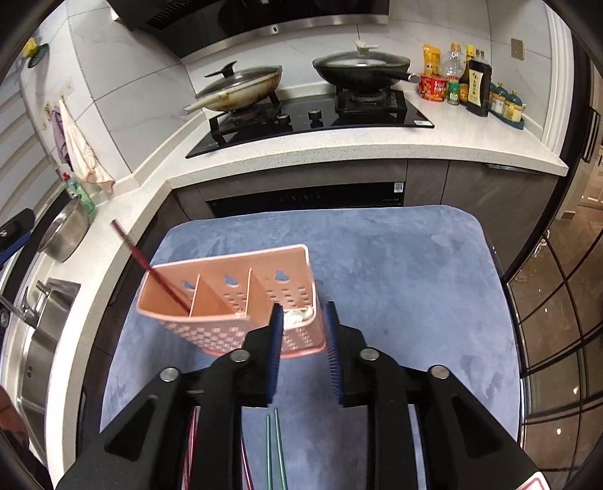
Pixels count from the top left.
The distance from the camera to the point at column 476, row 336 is 9.4 inches.
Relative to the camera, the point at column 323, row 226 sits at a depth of 16.3 inches.
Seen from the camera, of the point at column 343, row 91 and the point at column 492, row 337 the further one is the point at column 343, row 91.
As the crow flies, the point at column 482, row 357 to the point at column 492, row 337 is 1.4 inches.
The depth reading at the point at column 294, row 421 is 9.1 inches.
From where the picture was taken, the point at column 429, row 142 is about 17.8 inches away.
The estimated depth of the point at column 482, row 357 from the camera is 8.7 inches.
